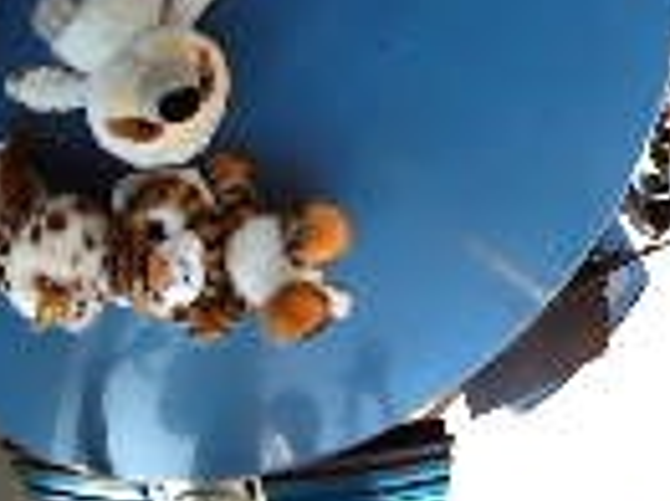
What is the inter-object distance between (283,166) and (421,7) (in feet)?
0.515

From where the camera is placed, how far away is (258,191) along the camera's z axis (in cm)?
29.3

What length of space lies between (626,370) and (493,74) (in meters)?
1.884

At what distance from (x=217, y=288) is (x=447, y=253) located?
7.02 inches

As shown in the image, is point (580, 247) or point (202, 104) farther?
point (580, 247)

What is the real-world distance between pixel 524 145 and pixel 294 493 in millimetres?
457

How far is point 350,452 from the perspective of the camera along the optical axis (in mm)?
430

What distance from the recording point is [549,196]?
0.303m

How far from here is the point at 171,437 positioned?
0.352m

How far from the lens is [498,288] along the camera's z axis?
1.072 feet

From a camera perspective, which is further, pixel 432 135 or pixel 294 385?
pixel 294 385

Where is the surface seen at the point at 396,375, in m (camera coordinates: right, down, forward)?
(0.051, 0.114, 0.345)

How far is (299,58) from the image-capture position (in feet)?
0.876

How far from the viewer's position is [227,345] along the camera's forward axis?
0.327 m

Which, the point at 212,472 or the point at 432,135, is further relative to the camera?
the point at 212,472

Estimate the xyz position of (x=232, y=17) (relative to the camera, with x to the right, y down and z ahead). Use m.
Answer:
(-0.084, -0.158, 0.256)

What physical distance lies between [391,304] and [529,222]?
0.466 feet

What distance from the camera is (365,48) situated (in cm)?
26.6

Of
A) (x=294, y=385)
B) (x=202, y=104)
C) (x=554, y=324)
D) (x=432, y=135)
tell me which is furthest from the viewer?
(x=554, y=324)

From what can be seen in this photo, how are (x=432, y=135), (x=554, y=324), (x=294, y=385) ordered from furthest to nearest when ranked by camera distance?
(x=554, y=324), (x=294, y=385), (x=432, y=135)

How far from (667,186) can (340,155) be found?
1043mm

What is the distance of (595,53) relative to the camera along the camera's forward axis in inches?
10.38

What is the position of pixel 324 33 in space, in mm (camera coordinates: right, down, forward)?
(-17, -153, 262)
